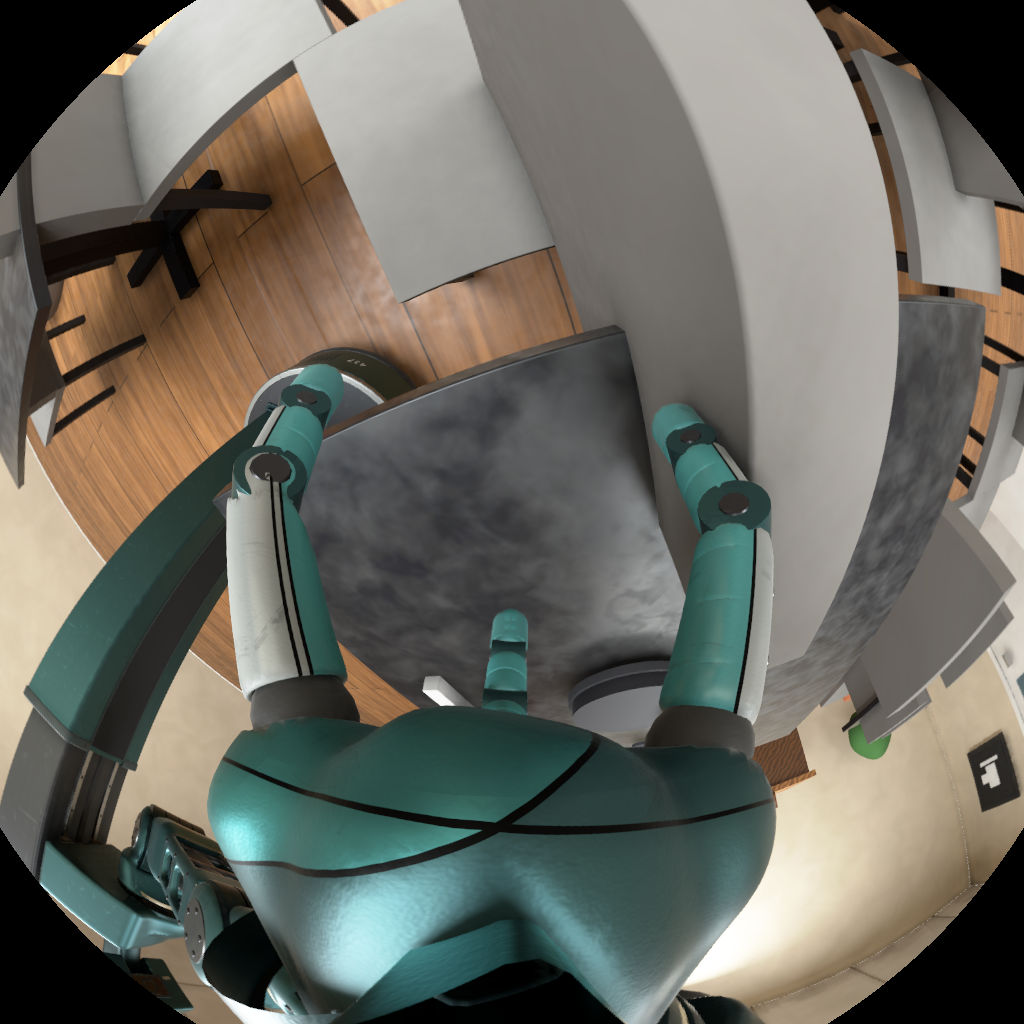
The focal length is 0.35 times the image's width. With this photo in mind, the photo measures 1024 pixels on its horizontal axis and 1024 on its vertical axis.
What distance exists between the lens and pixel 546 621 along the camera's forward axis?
0.35 m

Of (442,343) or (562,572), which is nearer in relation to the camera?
(562,572)

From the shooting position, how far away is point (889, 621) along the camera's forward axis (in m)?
0.47

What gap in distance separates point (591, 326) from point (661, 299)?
25.3cm

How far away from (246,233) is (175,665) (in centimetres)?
112.2

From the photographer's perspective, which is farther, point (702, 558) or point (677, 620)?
point (677, 620)

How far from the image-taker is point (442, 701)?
17.61 inches

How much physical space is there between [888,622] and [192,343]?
2.17m

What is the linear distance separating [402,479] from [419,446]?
32 mm

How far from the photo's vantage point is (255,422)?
665mm

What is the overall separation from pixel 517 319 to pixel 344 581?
2.519 feet

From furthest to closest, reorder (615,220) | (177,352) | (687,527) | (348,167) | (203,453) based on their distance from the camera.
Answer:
(203,453) > (177,352) > (348,167) > (687,527) > (615,220)

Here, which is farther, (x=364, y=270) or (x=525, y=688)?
(x=364, y=270)

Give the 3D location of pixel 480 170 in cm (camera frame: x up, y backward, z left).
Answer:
(42.0, -30.4, 3.9)

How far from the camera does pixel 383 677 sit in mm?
467

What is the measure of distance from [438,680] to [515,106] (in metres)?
0.63

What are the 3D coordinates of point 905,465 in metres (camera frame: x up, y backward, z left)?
(0.048, -0.211, -0.405)

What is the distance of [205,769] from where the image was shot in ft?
6.78

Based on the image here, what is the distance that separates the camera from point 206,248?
62.4 cm

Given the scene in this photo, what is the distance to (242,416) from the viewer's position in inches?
39.39

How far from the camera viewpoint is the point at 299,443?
0.263 ft

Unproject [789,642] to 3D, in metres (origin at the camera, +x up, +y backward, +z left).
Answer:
(-0.066, -0.137, -0.140)

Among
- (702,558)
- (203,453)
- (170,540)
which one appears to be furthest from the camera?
(203,453)
